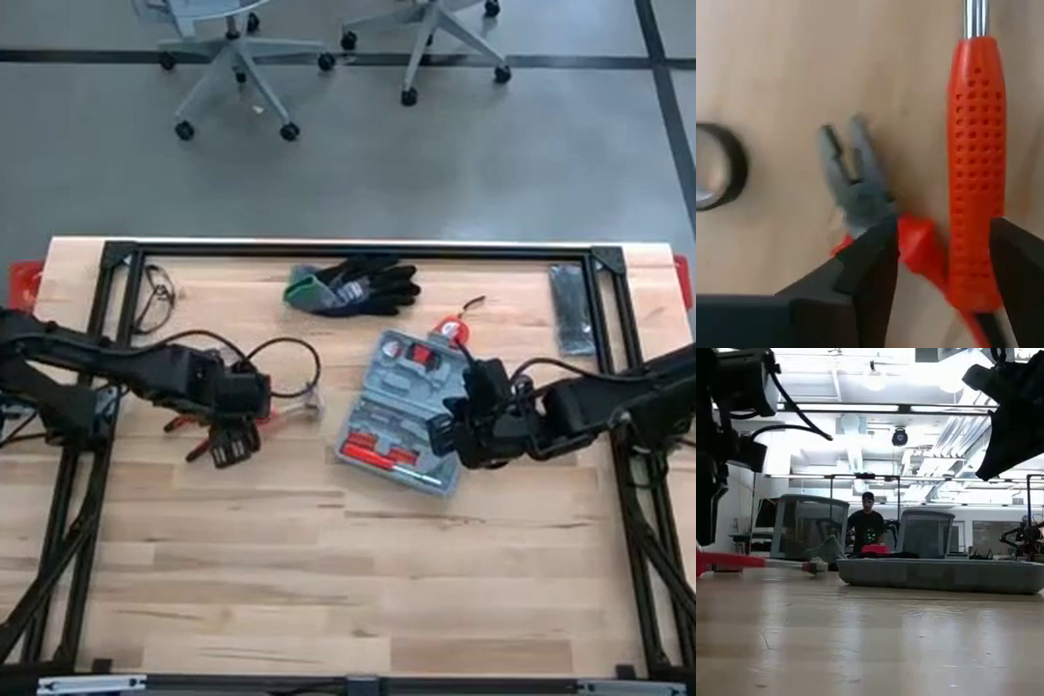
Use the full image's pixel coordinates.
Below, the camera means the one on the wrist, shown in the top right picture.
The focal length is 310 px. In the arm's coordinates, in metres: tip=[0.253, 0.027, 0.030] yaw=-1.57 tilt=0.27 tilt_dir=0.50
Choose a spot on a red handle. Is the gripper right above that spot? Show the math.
Red handle: at (975, 184)
Going straight down, the gripper lands at: (946, 220)
Gap right in the image ~ 0.011 m
Gap up in the image ~ 0.015 m
Image right, in the arm's axes = (cos(yaw), sin(yaw)) = (cos(-1.57), sin(-1.57)) = (0.001, -1.000)
Image up, in the arm's axes = (-sin(yaw), cos(yaw)) = (1.000, 0.001)
Move = gap right * image right + gap up * image up = 0.011 * (0.001, -1.000) + 0.015 * (1.000, 0.001) = (0.015, -0.011) m
Target = tip + move = (0.253, 0.027) + (0.015, -0.011) = (0.268, 0.016) m
Distance to move = sqrt(0.015**2 + (-0.011)**2) = 0.019 m
Lined up (within 0.02 m)? 0.019 < 0.02, so yes
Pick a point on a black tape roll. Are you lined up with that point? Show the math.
Black tape roll: at (701, 167)
Going straight down, the gripper lands at: (946, 220)
Gap right in the image ~ -0.122 m
Gap up in the image ~ 0.019 m
Image right, in the arm's axes = (cos(yaw), sin(yaw)) = (cos(-1.57), sin(-1.57)) = (0.001, -1.000)
Image up, in the arm's axes = (-sin(yaw), cos(yaw)) = (1.000, 0.001)
Move = gap right * image right + gap up * image up = -0.122 * (0.001, -1.000) + 0.019 * (1.000, 0.001) = (0.019, 0.122) m
Target = tip + move = (0.253, 0.027) + (0.019, 0.122) = (0.272, 0.149) m
Distance to move = sqrt(0.019**2 + 0.122**2) = 0.123 m
Lined up (within 0.02 m)? 0.123 >= 0.02, so no
